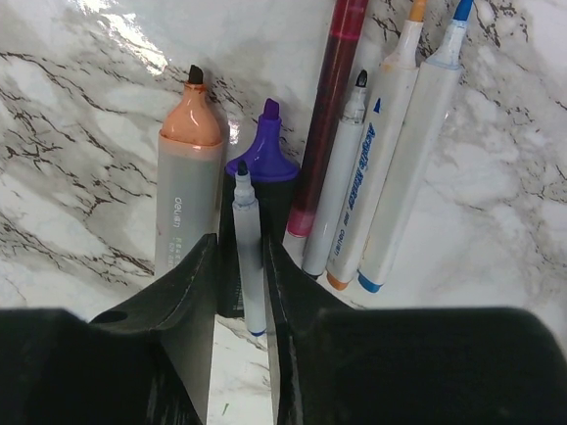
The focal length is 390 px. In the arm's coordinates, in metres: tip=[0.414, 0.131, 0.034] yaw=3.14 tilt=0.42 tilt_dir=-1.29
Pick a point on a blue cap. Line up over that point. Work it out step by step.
Blue cap: pixel (463, 9)
Where the gripper would land: (240, 242)
Error right in the picture ≈ 0.067 m
Error up in the picture ≈ 0.082 m
Picture right, in the arm's axes = (cos(yaw), sin(yaw)) = (cos(3.14), sin(3.14)) = (-1.000, 0.002)
Picture up, in the arm's axes = (-sin(yaw), cos(yaw)) = (-0.002, -1.000)
Move = error right × picture right + error up × picture up = 0.067 × (-1.000, 0.002) + 0.082 × (-0.002, -1.000) = (-0.067, -0.082) m
New position = tip + move = (0.414, 0.131) + (-0.067, -0.082) = (0.347, 0.049) m
Length of the move = √((-0.067)² + (-0.082)²) = 0.106 m
Lined up before the move (within 0.02 m)? 0.106 ≥ 0.02, so no
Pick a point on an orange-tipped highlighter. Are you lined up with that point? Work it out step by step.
Orange-tipped highlighter: pixel (396, 79)
Where the gripper would land: (240, 242)
Error right in the picture ≈ 0.051 m
Error up in the picture ≈ 0.061 m
Picture right, in the arm's axes = (cos(yaw), sin(yaw)) = (cos(3.14), sin(3.14)) = (-1.000, 0.002)
Picture up, in the arm's axes = (-sin(yaw), cos(yaw)) = (-0.002, -1.000)
Move = error right × picture right + error up × picture up = 0.051 × (-1.000, 0.002) + 0.061 × (-0.002, -1.000) = (-0.051, -0.061) m
New position = tip + move = (0.414, 0.131) + (-0.051, -0.061) = (0.363, 0.070) m
Length of the move = √((-0.051)² + (-0.061)²) = 0.080 m
Lined up (within 0.02 m)? 0.080 ≥ 0.02, so no
